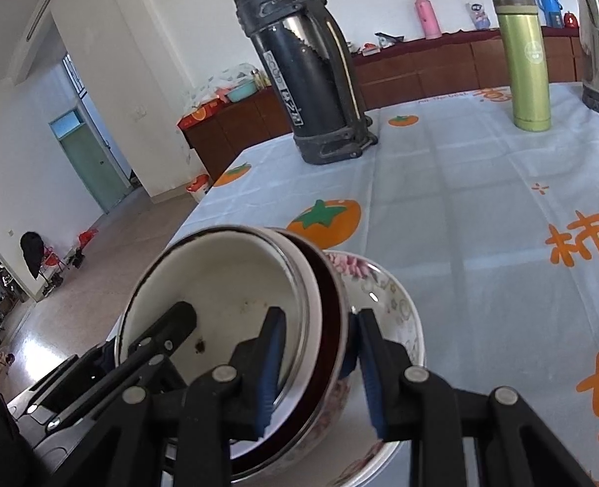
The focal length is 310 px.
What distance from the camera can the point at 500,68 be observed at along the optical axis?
4.624 ft

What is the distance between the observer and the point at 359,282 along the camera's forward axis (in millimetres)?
185

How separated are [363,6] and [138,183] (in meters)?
5.237

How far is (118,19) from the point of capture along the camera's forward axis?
211.7 centimetres

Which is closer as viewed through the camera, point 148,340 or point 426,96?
point 148,340

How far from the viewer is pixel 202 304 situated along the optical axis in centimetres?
16.8

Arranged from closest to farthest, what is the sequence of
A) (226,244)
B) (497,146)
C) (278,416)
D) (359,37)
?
(278,416) < (226,244) < (497,146) < (359,37)

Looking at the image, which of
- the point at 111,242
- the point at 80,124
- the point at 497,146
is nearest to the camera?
the point at 497,146

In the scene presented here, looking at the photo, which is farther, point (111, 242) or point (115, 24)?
point (111, 242)

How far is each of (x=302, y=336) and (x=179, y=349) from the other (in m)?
0.093

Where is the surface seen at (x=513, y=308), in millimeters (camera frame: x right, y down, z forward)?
(140, 43, 160)

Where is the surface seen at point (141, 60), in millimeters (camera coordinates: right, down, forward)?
(-1693, -1893, 2433)

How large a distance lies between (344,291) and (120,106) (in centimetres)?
389.6

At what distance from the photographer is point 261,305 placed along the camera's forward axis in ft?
0.529

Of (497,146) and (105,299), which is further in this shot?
(105,299)

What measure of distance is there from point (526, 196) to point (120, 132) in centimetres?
411.0

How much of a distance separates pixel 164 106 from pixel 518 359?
3415mm

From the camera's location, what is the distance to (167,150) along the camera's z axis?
315.3cm

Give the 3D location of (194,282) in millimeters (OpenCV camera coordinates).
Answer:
(-60, 22, 166)

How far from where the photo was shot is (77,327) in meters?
2.257

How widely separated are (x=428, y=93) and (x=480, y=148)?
1.797m

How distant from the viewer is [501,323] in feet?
0.516

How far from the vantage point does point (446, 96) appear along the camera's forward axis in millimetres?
489
